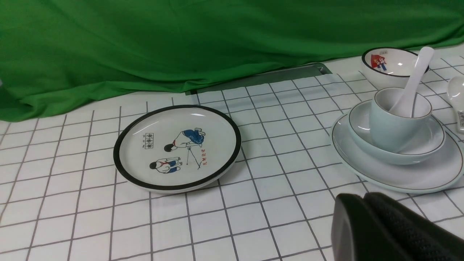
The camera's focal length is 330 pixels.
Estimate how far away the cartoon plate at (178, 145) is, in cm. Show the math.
Physical size ≈ 18.3 cm
Edge pixels: (116, 166), (239, 131)
Apparent size = √((239 - 116)² + (166 - 131)²) = 128 px
Distance = focal length × physical size / apparent size = 330 × 18.3 / 128 = 47.2 cm
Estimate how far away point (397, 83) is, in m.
0.56
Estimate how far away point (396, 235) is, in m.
0.09
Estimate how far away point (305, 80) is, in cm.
64.2
